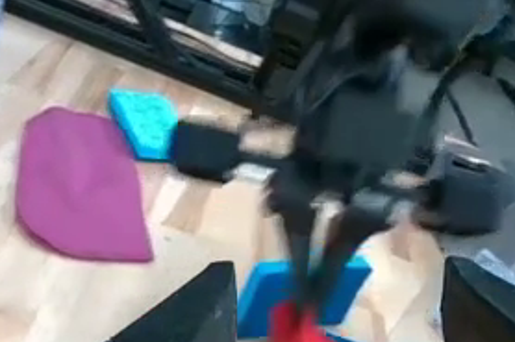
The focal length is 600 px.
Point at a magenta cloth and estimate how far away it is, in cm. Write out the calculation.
Position in the image: (80, 211)
Endpoints: (15, 184), (139, 184)
Size in pixels = 139 - 15 = 124 px
Real size: about 10.2 cm
Depth = focal length * real size / size in pixels = 600 * 10.2 / 124 = 49.4 cm
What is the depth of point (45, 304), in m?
0.40
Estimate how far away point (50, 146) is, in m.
0.52
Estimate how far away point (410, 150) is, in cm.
28.0
